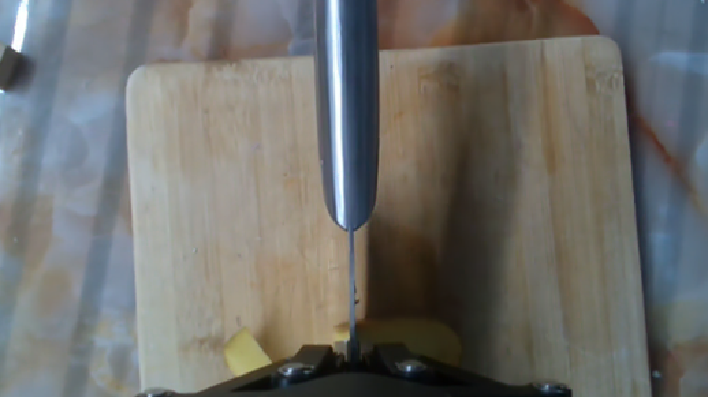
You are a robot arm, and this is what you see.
1. What's the length of the vector from the surface at <660, 269> to the surface at <440, 116>? Spell it out.
fourteen centimetres
2. How far is the surface at <480, 369> from me, looking through this camera? Spell it out.
twenty-nine centimetres
3. I need to know: is the surface at <440, 116> over 39 centimetres from the camera? (Y/N)
N
4. Checking: how far is the surface at <503, 287> from my camera right now? Spell it out.
twenty-nine centimetres
5. What's the 3D distance the surface at <377, 322> to the surface at <705, 126>? Spell it out.
nineteen centimetres
6. Guess how far the surface at <287, 90> is from the lens. Spell it out.
twenty-nine centimetres
